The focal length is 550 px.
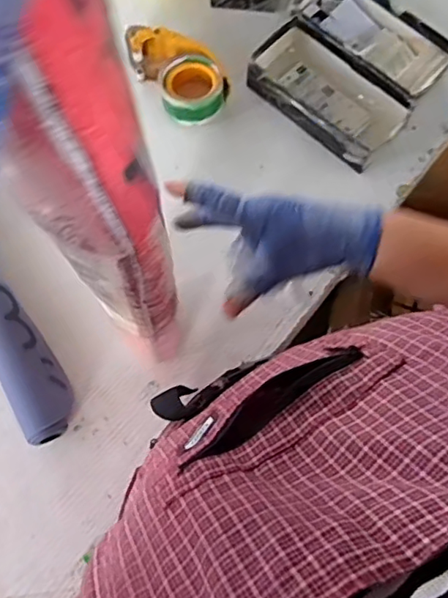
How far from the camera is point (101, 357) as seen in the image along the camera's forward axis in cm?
65.7

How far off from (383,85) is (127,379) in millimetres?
500

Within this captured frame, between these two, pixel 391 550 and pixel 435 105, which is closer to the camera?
pixel 391 550

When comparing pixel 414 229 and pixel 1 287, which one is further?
pixel 1 287

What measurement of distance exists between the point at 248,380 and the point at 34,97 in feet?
0.966

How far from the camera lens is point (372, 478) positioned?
26.6 centimetres

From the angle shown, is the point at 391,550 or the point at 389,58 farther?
the point at 389,58

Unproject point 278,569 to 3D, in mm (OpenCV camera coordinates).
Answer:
(23, 112, 225)

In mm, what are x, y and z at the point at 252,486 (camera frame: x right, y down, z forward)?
(15, 96, 280)

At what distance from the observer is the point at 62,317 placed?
665 millimetres

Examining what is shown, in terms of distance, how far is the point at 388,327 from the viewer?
354mm

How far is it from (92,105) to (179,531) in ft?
0.660

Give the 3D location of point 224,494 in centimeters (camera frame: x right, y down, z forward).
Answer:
(0.0, 10.0, 27.8)

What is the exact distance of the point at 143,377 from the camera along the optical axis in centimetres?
65.6

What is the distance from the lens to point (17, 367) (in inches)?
24.03

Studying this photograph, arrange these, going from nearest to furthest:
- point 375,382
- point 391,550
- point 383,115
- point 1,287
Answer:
point 391,550, point 375,382, point 1,287, point 383,115

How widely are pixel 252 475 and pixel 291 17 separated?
2.207 feet

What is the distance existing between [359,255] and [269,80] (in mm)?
394

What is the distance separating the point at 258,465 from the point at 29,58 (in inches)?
8.91

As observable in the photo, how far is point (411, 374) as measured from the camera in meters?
0.303

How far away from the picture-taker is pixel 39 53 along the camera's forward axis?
0.154 meters

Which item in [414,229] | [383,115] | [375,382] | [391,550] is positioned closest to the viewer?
[391,550]

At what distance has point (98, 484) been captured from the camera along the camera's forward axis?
2.006ft
